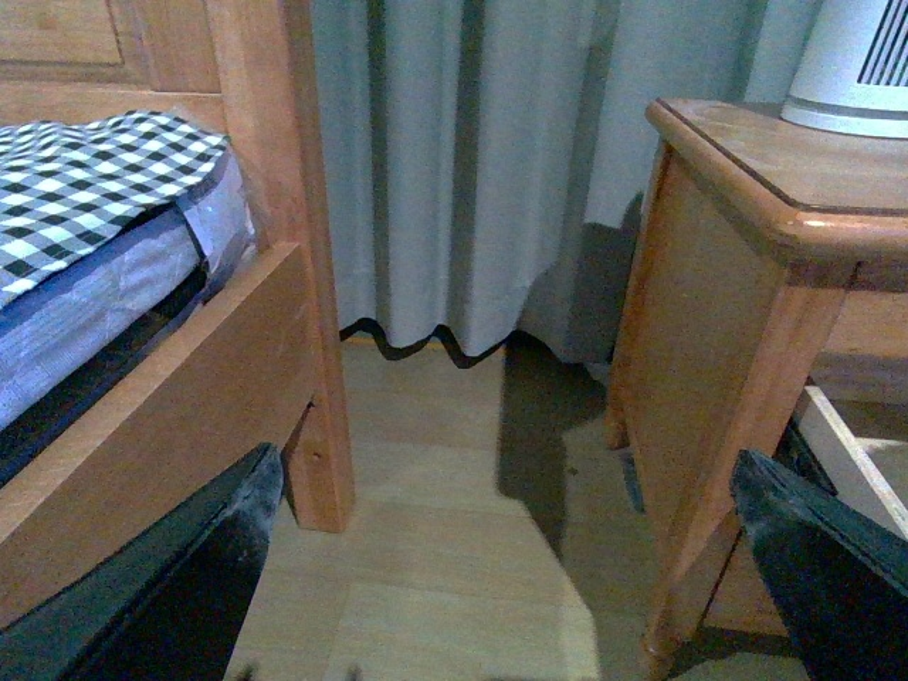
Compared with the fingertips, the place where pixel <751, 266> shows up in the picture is higher.
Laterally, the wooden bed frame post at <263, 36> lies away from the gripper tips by 14.0 centimeters left.
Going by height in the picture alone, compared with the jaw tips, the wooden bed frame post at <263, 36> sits higher.
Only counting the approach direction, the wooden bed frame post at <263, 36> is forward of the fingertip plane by 36.8 centimeters.
